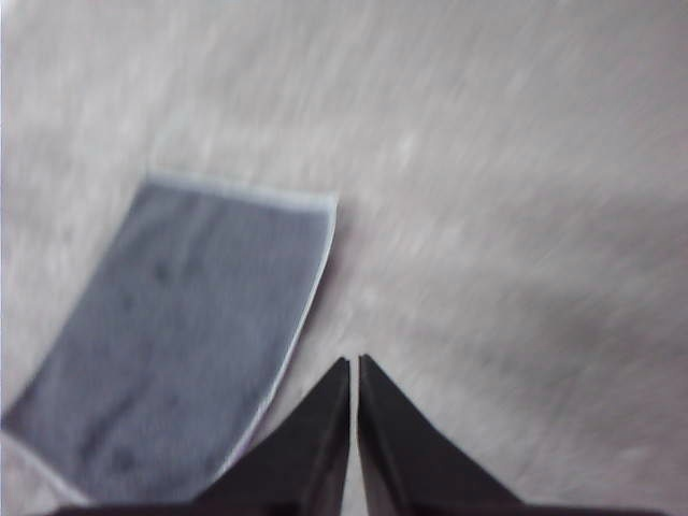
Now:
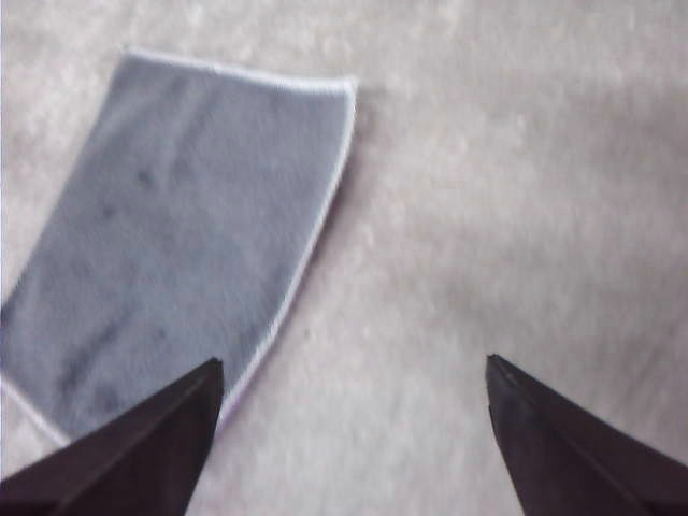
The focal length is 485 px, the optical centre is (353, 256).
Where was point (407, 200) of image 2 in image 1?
[378, 283]
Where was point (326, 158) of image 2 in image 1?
[314, 253]
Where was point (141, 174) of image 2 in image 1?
[157, 271]
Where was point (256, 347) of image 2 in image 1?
[256, 409]
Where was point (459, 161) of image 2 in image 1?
[416, 253]
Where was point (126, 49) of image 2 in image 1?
[146, 171]
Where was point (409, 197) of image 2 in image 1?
[379, 281]
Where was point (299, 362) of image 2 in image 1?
hidden
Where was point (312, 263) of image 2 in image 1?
[303, 336]
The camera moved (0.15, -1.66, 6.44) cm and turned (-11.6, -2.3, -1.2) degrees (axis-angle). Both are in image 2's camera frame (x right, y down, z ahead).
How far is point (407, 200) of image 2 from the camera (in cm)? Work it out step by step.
Match in image 1: (378, 283)
Lens distortion: small
Corrected for the turn = (378, 283) rotated by (11.6, 2.3, 1.2) degrees = (398, 185)
Shift in y = 185 - 200 = -15 px
Pixels from centre = 185 - 256 = -71 px
Depth = (focal length * move down - pixels from centre * move ahead) / shift = (485 * (-1.66) - (-71) * 6.44) / (-15) = (-805.1 - (-457.24)) / (-15) = -347.86 / (-15) = 23.2 cm
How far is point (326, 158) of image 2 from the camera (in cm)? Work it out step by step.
Match in image 1: (314, 253)
Lens distortion: small
Corrected for the turn = (314, 253) rotated by (11.6, 2.3, 1.2) degrees = (334, 153)
Shift in x = 334 - 326 = 8 px, too small to triangulate
Depth by eye ~ 26.7 cm
